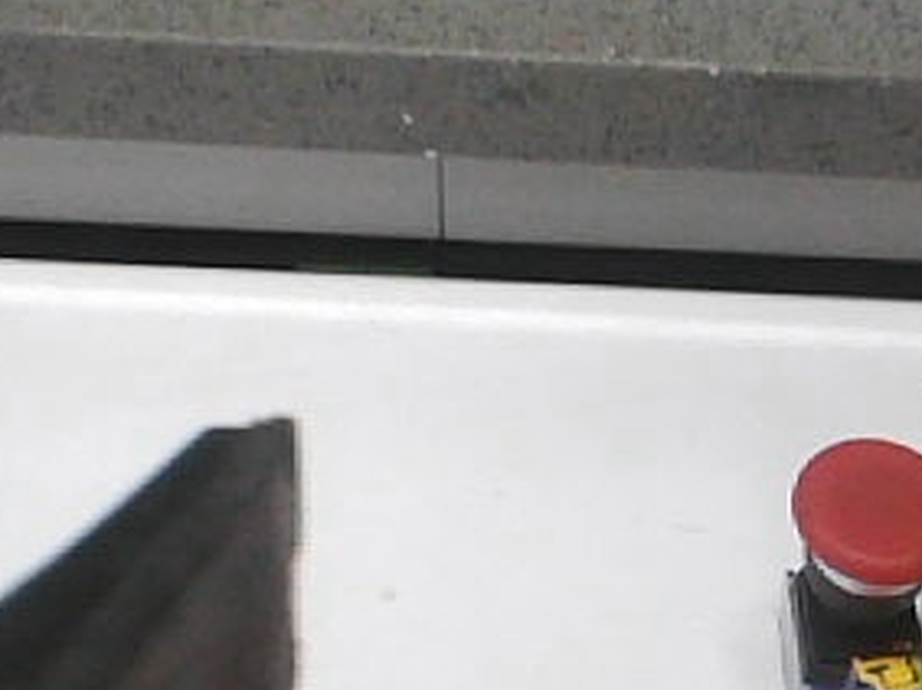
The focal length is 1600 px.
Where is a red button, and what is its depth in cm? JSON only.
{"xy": [861, 495], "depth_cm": 37.2}
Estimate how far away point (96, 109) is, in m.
0.471
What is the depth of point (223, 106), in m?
0.469
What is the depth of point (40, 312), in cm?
50.1
